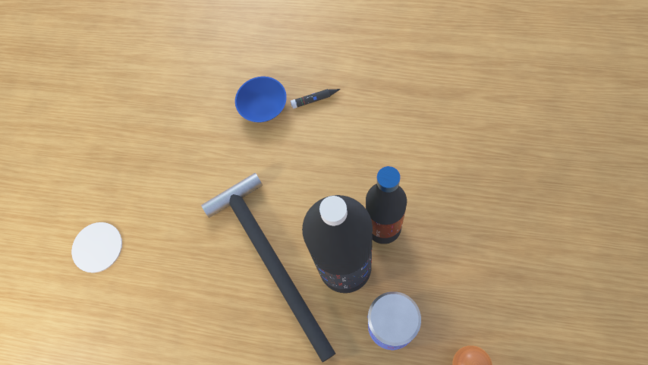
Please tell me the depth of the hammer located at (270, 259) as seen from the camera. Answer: 846 mm
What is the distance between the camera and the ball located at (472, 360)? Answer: 738 mm
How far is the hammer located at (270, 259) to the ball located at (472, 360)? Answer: 345 mm
